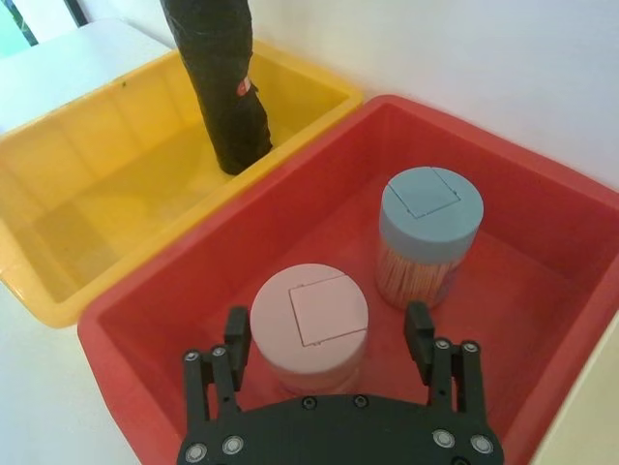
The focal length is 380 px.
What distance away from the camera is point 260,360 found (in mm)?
226

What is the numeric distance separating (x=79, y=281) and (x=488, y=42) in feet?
1.019

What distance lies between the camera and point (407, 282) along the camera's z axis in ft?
0.685

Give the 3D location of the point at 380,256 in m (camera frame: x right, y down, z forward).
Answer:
(0.039, 0.013, 0.216)

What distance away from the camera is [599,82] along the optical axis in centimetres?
18.9

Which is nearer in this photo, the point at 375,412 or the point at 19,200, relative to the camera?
the point at 375,412

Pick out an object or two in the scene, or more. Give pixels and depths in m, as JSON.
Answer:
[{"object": "pink-lidded jar", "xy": [309, 314], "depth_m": 0.154}, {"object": "red bin", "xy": [542, 223], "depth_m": 0.229}]

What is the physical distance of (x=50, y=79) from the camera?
1.424 feet

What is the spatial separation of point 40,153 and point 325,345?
26.8cm

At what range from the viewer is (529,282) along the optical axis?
239mm

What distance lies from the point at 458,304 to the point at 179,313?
0.168 meters

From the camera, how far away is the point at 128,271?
190 millimetres

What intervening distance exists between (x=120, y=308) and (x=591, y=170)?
265 mm

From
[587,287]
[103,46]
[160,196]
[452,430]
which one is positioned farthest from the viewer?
[103,46]

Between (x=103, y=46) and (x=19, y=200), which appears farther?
(x=103, y=46)

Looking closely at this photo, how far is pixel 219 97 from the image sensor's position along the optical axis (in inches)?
10.48

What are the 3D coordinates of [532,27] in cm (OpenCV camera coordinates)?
(11.5, -10.7, 19.6)

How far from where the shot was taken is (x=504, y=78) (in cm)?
22.3
